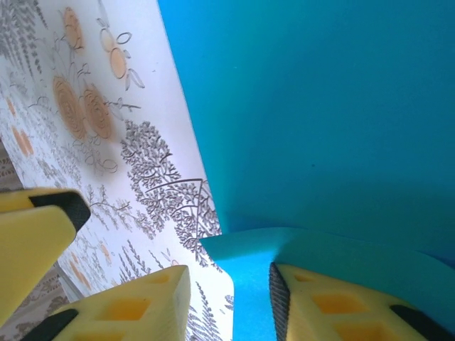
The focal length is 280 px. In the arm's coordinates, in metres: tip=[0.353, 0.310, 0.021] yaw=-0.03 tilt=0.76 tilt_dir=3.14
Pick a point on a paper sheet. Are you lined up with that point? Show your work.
Paper sheet: at (320, 106)
Spot straight below the gripper: (235, 273)
Offset right in the image ≈ 0.020 m
Offset up in the image ≈ 0.058 m
Image right, in the arm's axes = (cos(yaw), sin(yaw)) = (cos(-0.03), sin(-0.03)) = (1.000, -0.030)
Image up, in the arm's axes = (-sin(yaw), cos(yaw)) = (0.030, 1.000)
Move = offset right * image right + offset up * image up = 0.020 * (1.000, -0.030) + 0.058 * (0.030, 1.000) = (0.022, 0.057) m
Target = tip + move = (0.353, 0.310) + (0.022, 0.057) = (0.375, 0.367) m
Length of the move = sqrt(0.022^2 + 0.057^2) = 0.061 m
Lined up (within 0.02 m)? 0.061 >= 0.02, so no
